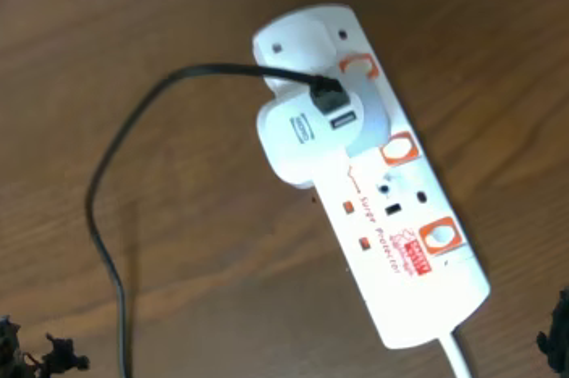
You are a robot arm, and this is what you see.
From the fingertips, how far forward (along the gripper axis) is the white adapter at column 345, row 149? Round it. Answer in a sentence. In the gripper's forward direction, the gap from the tips to the white adapter at column 345, row 149 measures 7 in.
